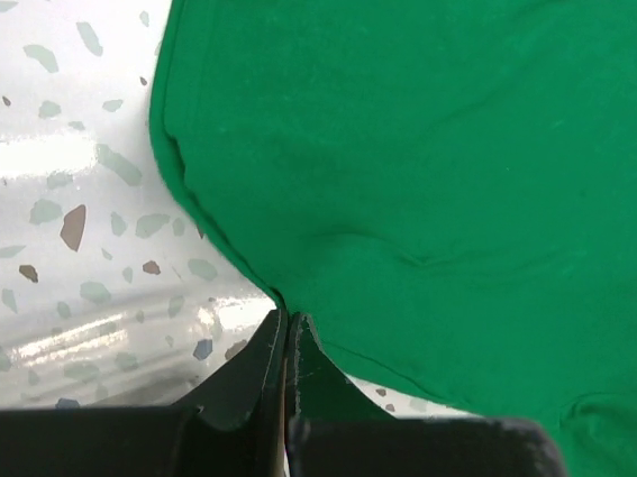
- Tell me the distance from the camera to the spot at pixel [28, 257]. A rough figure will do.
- approximately 25 centimetres
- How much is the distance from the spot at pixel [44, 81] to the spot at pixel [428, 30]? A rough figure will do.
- approximately 25 centimetres
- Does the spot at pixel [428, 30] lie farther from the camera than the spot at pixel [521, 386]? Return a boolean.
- false
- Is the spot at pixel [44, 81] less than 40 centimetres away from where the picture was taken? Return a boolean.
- true
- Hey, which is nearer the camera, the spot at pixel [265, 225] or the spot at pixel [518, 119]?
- the spot at pixel [265, 225]
